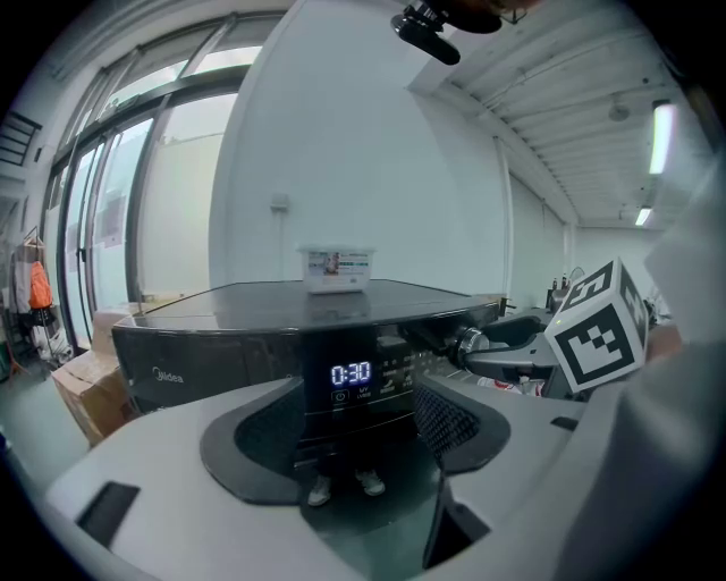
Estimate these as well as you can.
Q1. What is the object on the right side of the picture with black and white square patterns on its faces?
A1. It is a white cube with black printed marker patterns on its faces.

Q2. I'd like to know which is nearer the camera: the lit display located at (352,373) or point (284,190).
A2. Closer: the lit display located at (352,373)

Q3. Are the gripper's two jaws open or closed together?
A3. Open

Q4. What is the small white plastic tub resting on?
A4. On top of the black appliance

